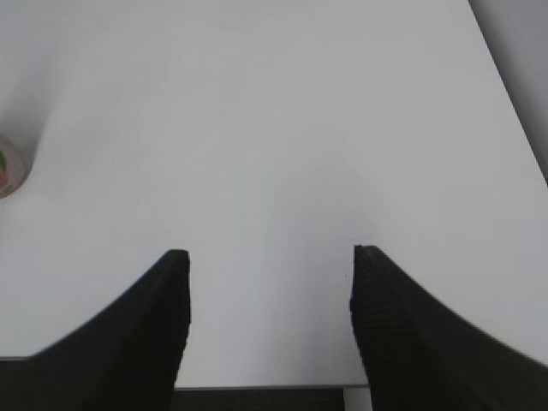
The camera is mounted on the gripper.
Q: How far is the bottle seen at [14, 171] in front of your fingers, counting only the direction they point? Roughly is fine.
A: approximately 29 centimeters
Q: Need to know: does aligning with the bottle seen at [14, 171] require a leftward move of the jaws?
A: yes
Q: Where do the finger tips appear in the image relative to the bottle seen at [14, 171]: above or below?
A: below
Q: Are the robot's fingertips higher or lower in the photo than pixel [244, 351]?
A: higher
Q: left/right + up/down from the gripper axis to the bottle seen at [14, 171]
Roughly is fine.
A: left 25 centimeters, then down 8 centimeters
